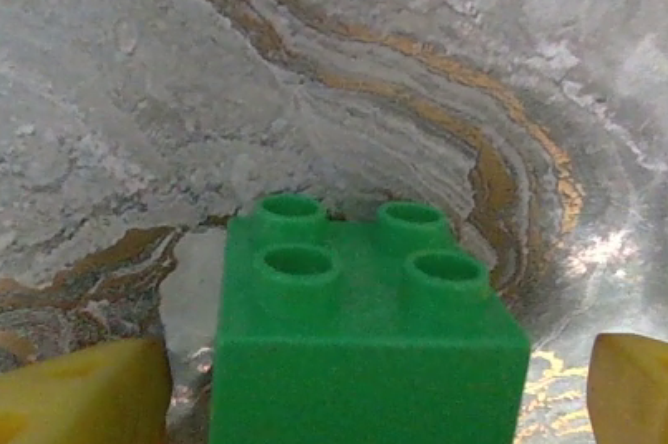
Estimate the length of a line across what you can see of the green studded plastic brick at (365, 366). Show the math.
Real span ≈ 3.1 cm
Opposite edges: (216, 358), (523, 375)
Span in the image = √((523 − 216)² + (375 − 358)²) = 307 px
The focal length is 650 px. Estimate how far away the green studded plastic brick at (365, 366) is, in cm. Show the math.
Depth = focal length × real span / span in the image = 650 × 3.1 / 307 = 6.6 cm
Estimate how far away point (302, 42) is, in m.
0.086
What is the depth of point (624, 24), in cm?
9.3
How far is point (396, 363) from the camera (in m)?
0.064
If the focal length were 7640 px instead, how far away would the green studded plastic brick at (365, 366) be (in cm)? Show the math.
Depth = focal length × real span / span in the image = 7640 × 3.1 / 307 = 77.1 cm
